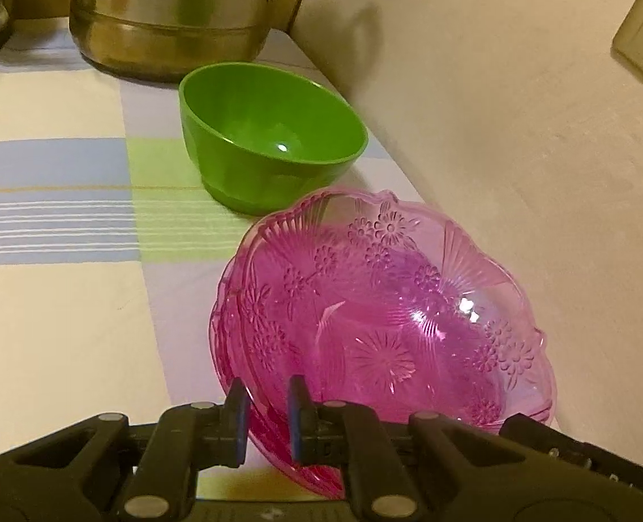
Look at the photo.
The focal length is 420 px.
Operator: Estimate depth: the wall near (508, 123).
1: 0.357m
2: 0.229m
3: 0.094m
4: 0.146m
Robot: 1
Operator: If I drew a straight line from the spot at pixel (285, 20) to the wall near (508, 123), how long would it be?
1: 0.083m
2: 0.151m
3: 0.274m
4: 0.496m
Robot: 4
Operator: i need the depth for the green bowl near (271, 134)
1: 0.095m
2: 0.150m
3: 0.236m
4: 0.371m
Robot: 4
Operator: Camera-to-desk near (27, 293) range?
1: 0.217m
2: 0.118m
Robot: 1
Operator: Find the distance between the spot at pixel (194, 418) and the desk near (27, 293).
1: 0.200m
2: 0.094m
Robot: 1
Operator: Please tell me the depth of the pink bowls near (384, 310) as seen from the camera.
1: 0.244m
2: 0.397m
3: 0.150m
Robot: 1
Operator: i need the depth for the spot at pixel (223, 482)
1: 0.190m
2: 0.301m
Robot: 1
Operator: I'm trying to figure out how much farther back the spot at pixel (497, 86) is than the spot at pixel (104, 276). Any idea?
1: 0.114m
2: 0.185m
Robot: 1
